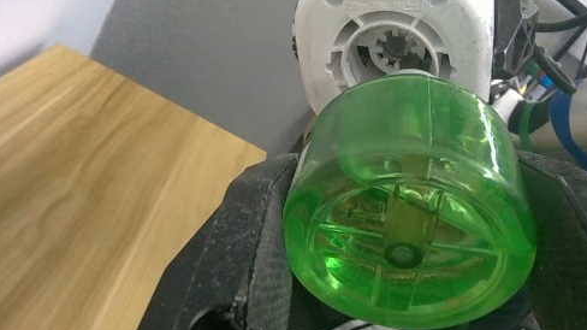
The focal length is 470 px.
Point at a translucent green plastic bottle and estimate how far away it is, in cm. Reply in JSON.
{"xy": [409, 229], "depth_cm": 8.3}
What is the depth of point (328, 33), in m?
0.126
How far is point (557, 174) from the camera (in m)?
0.081
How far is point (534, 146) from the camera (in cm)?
36.2
